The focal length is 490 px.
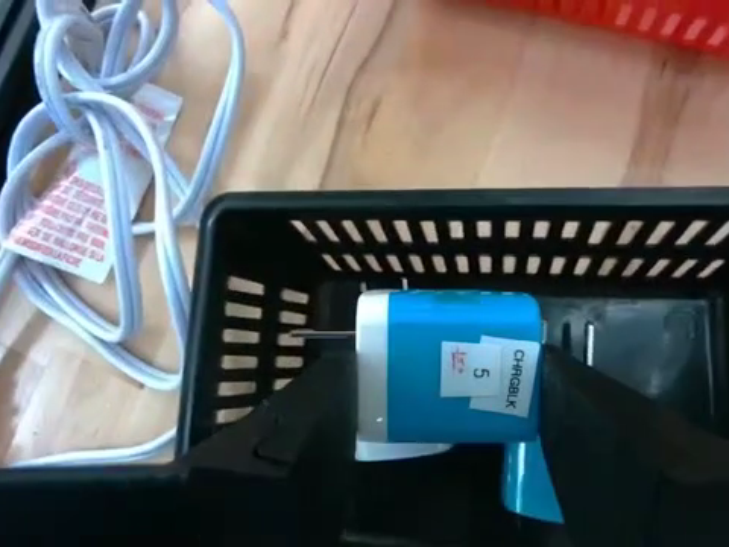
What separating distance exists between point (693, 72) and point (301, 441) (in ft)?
0.744

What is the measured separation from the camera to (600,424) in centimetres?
7.1

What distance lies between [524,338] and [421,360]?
2.0 cm

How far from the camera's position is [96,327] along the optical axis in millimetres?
223

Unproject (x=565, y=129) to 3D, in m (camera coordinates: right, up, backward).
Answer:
(0.087, 0.062, -0.206)

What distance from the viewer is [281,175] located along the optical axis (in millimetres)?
233

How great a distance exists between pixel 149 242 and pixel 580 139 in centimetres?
20.2

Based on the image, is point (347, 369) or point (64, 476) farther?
point (347, 369)

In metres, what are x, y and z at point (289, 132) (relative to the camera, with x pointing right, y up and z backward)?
(-0.036, 0.068, -0.240)

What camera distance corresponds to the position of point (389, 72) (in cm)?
23.6

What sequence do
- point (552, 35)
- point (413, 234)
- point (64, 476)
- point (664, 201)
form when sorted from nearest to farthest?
point (64, 476), point (664, 201), point (413, 234), point (552, 35)

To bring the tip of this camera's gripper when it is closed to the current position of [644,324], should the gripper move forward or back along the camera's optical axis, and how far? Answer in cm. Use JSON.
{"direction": "forward", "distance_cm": 6.4}

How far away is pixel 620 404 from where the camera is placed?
2.85 inches

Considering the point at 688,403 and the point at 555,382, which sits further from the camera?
the point at 688,403

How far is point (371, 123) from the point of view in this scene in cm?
23.1

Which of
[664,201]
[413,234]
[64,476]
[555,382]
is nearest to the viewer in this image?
[64,476]

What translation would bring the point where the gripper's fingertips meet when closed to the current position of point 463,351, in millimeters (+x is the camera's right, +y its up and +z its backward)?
(1, 5, 15)

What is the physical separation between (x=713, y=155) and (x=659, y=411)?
6.62 inches

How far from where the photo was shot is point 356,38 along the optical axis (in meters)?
0.245

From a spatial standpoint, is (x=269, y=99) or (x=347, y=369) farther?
(x=269, y=99)

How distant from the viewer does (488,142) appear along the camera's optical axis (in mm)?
214

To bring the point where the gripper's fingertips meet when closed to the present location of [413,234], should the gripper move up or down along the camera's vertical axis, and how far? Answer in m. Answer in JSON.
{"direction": "up", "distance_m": 0.032}

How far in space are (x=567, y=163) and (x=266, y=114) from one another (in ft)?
0.474

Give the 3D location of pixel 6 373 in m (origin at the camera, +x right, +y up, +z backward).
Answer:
(-0.170, -0.047, -0.244)

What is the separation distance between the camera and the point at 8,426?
237 millimetres

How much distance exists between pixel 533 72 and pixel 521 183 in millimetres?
54

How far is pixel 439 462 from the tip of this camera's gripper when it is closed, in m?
0.095
